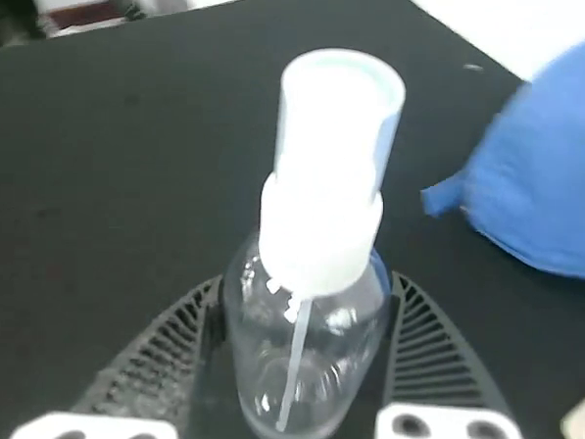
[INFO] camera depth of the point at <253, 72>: 12.6 inches
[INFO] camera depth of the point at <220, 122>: 11.6 inches
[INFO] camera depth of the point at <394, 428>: 3.0 inches
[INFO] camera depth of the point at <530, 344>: 9.1 inches
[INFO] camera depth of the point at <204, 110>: 11.8 inches
